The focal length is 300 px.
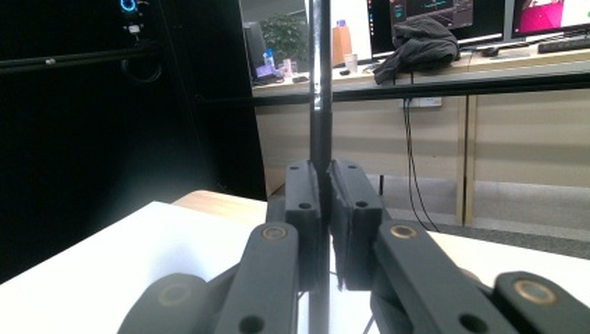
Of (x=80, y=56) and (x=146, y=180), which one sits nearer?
(x=80, y=56)

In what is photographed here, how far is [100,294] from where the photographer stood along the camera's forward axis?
0.37 meters

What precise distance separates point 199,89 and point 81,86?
47.6 centimetres

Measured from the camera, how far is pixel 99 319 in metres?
0.33

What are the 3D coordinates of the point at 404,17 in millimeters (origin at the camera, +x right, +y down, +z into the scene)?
(532, -724, 1460)

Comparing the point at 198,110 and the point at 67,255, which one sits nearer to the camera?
the point at 67,255

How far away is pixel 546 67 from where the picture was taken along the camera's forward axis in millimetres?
896

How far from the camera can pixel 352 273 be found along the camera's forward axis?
8.0 centimetres

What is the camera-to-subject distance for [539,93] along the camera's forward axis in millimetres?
1077

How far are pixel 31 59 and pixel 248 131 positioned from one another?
81.8 cm

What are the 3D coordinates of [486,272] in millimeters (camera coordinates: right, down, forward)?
(209, 115, 328)

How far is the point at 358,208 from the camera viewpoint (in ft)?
0.24

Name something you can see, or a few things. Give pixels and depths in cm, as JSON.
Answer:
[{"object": "dark cloth", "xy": [425, 42], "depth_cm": 113.3}, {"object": "pen", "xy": [320, 84], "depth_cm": 10.3}]

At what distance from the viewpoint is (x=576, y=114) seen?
1050 mm

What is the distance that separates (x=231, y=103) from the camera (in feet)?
4.45

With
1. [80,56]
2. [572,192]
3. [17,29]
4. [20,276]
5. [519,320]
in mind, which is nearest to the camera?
[519,320]

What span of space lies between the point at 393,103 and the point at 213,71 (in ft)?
2.69

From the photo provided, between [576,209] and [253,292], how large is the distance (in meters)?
1.75
